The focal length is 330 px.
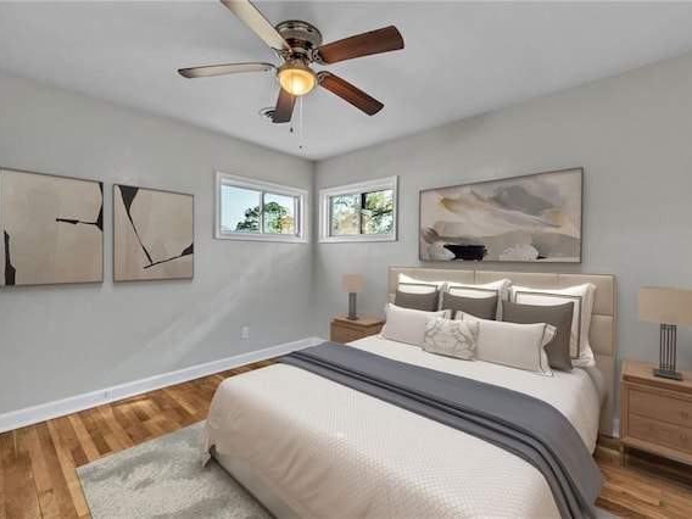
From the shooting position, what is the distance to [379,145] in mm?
4045

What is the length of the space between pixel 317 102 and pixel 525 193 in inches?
78.8

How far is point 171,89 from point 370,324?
2872 millimetres

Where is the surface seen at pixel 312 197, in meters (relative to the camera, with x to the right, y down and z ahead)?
(-0.49, -0.89, 4.81)

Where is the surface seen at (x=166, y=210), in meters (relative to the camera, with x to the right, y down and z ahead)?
(-1.80, -0.50, 3.33)

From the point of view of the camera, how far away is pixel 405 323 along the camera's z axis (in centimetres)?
291

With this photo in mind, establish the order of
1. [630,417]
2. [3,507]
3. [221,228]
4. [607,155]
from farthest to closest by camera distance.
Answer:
[221,228]
[607,155]
[630,417]
[3,507]

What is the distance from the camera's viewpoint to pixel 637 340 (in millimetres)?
2422

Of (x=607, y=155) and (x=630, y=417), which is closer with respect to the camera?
(x=630, y=417)

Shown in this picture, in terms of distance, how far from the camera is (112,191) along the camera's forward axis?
3002 millimetres

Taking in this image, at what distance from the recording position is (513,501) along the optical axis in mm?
1097

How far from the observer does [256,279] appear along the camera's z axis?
13.6 ft

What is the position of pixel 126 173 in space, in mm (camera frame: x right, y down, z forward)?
(-2044, -799, 3087)

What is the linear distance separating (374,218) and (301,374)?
2529 mm

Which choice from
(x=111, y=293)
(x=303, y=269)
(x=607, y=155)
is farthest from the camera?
(x=303, y=269)

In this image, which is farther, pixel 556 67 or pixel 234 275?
pixel 234 275

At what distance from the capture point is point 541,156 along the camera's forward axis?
2.85 m

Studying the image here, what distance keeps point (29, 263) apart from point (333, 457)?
2.82 m

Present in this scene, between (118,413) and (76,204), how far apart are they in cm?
181

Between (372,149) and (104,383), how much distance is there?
12.2 feet

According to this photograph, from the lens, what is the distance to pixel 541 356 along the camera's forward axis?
2216mm

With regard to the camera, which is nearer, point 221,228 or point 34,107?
point 34,107

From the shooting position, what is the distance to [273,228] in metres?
4.47
